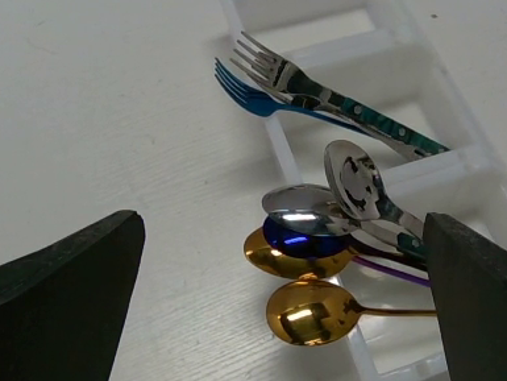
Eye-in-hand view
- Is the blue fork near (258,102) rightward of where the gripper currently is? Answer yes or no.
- no
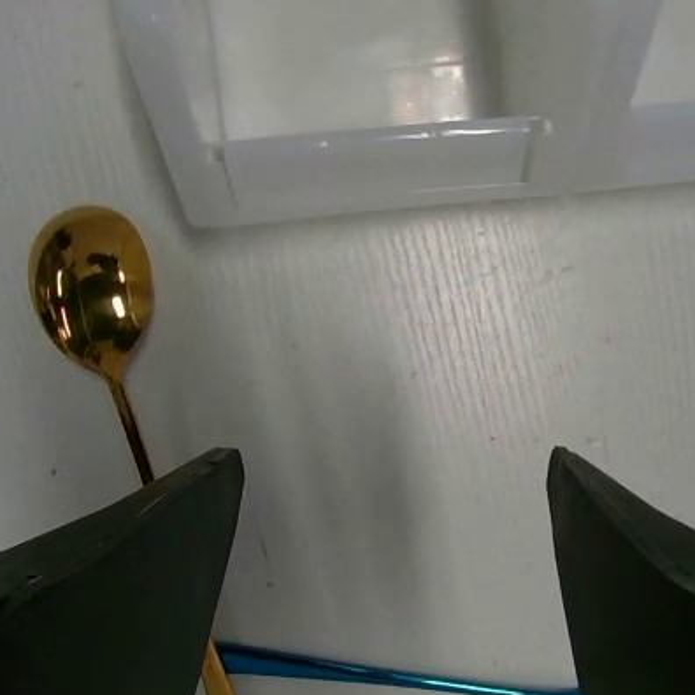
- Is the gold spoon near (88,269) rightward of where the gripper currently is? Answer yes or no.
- no
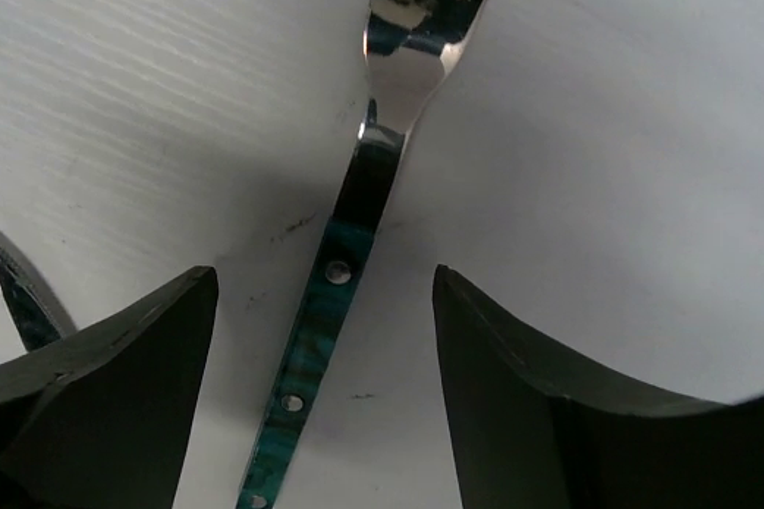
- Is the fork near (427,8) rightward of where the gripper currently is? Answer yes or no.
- yes
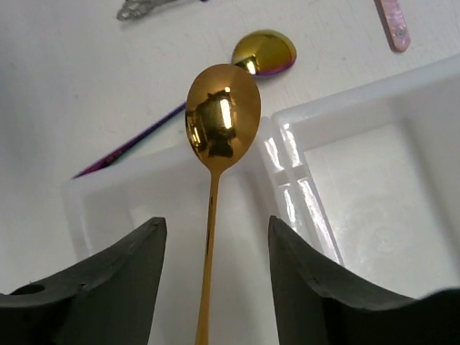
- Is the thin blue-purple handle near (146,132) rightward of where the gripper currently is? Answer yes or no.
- no
